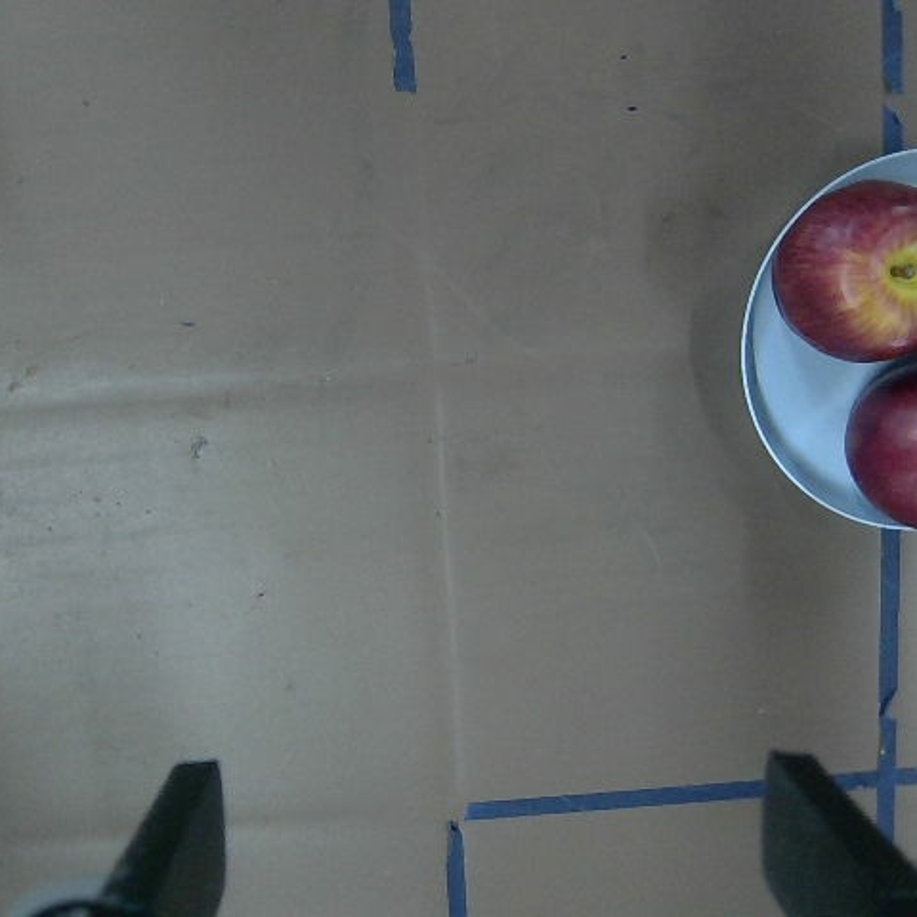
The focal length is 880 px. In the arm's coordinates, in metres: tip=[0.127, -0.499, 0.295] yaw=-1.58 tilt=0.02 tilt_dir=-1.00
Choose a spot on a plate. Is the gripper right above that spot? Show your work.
Plate: at (803, 390)
Spot straight below the gripper: (441, 524)
Error right in the picture ~ 0.182 m
Error up in the picture ~ 0.065 m
Picture right, in the arm's axes = (cos(yaw), sin(yaw)) = (cos(-1.58), sin(-1.58)) = (-0.009, -1.000)
Picture up, in the arm's axes = (-sin(yaw), cos(yaw)) = (1.000, -0.009)
Move = error right * picture right + error up * picture up = 0.182 * (-0.009, -1.000) + 0.065 * (1.000, -0.009) = (0.063, -0.183) m
New position = tip + move = (0.127, -0.499) + (0.063, -0.183) = (0.190, -0.682) m
Distance to move = sqrt(0.063**2 + (-0.183)**2) = 0.194 m
Lined up (within 0.02 m)? 0.194 >= 0.02, so no
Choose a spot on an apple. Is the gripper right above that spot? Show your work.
Apple: at (874, 262)
Spot straight below the gripper: (441, 524)
Error right in the picture ~ 0.182 m
Error up in the picture ~ 0.120 m
Picture right, in the arm's axes = (cos(yaw), sin(yaw)) = (cos(-1.58), sin(-1.58)) = (-0.009, -1.000)
Picture up, in the arm's axes = (-sin(yaw), cos(yaw)) = (1.000, -0.009)
Move = error right * picture right + error up * picture up = 0.182 * (-0.009, -1.000) + 0.120 * (1.000, -0.009) = (0.118, -0.183) m
New position = tip + move = (0.127, -0.499) + (0.118, -0.183) = (0.245, -0.682) m
Distance to move = sqrt(0.118**2 + (-0.183)**2) = 0.218 m
Lined up (within 0.02 m)? 0.218 >= 0.02, so no
